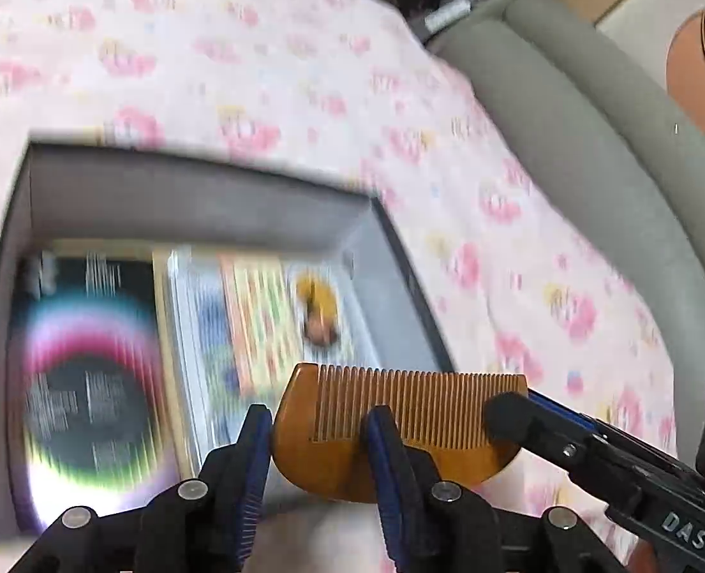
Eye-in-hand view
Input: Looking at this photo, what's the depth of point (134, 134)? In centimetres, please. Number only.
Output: 34.6
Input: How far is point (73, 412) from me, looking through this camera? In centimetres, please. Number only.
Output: 17.7
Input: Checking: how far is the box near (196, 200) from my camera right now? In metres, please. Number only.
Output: 0.289
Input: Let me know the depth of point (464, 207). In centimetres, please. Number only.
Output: 59.5
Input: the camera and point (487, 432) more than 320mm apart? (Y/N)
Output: N
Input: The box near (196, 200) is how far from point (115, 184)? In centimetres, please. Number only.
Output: 6.8
